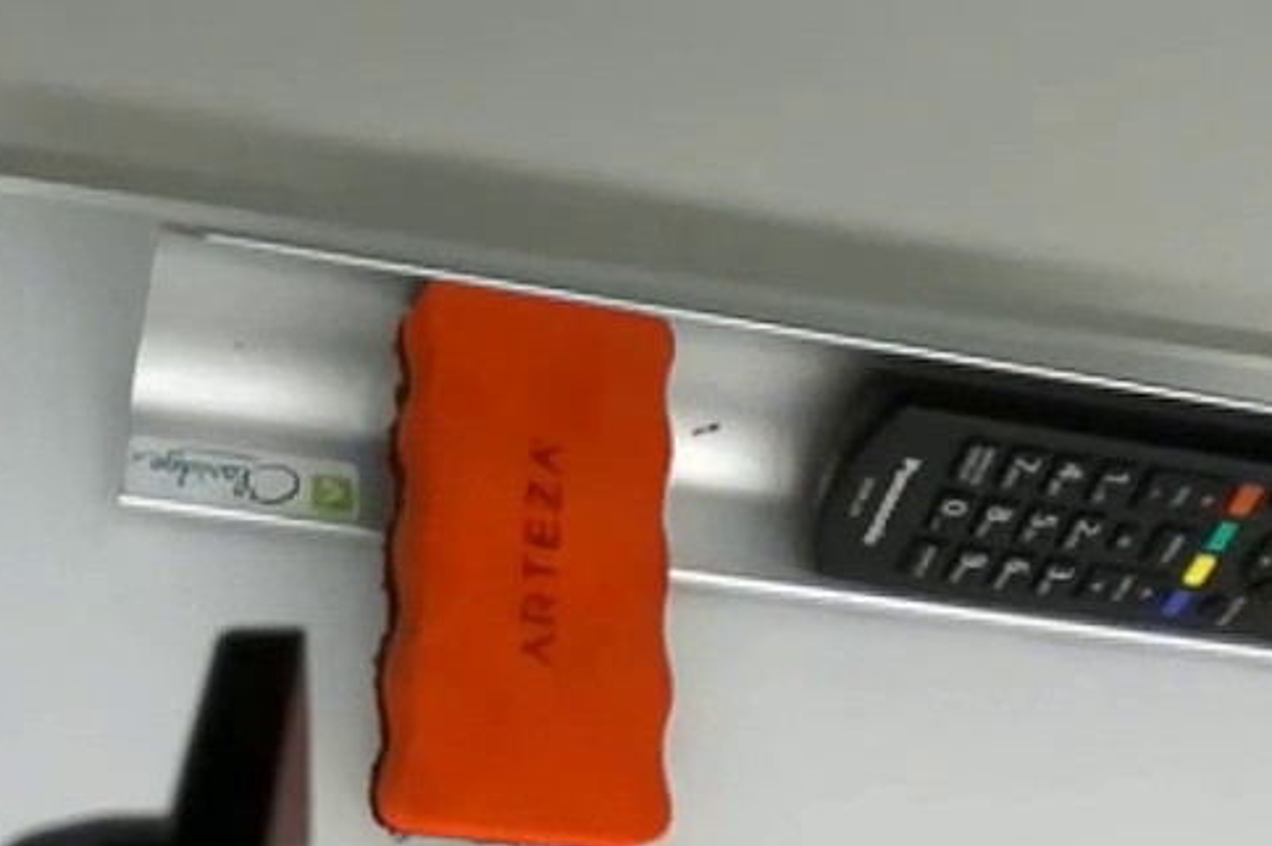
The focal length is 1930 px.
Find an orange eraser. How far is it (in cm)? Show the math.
Pixel: (532, 684)
Opposite edges: (521, 841), (545, 300)
Size in pixels = √((545 - 521)² + (841 - 300)²) = 542 px
True size ≈ 11.0 cm
Distance = focal length × true size / size in pixels = 1930 × 11.0 / 542 = 39.2 cm
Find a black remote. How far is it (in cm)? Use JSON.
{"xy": [1044, 500], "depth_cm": 42.3}
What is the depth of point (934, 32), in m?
0.63
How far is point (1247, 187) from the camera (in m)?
0.62
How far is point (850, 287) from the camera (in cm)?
54.2
